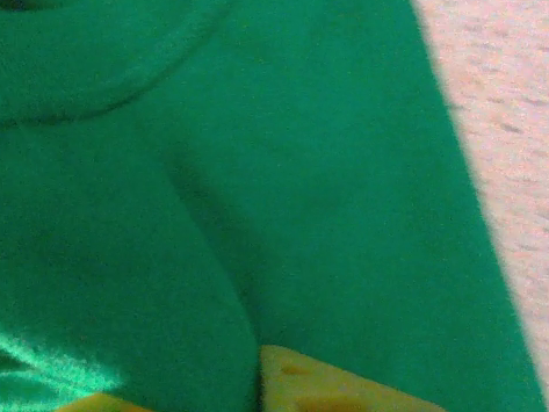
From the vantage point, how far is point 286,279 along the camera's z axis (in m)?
0.13

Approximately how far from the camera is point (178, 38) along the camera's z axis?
13.5 cm

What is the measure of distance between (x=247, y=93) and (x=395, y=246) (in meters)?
0.07

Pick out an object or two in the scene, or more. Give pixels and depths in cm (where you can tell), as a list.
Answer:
- ribbed hem (15,69)
- t-shirt (214,219): 12.7 cm

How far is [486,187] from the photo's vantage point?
162 mm

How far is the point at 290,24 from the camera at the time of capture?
0.471 ft

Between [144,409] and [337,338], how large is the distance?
2.84 inches

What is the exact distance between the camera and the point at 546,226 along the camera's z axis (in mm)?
165

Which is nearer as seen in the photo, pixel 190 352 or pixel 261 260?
pixel 190 352

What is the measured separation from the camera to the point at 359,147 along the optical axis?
5.71 inches

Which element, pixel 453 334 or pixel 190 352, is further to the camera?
pixel 453 334

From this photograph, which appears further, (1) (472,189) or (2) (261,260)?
(1) (472,189)

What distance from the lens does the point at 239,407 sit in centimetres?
7.1

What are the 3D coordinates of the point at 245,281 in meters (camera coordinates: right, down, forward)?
(-0.008, 0.021, 0.126)

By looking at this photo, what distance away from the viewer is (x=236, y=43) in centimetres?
14.0

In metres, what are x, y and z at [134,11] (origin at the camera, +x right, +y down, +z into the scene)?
(-0.043, -0.060, 0.136)

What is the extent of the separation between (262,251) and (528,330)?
0.332ft

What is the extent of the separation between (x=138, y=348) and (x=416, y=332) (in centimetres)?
9.3
